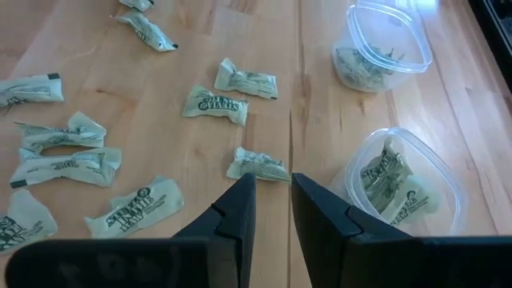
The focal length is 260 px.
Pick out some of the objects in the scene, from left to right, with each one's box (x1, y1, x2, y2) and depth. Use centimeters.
1. clear plastic container: [329, 128, 468, 237], 19.8 cm
2. clear plastic container: [332, 1, 432, 93], 27.7 cm

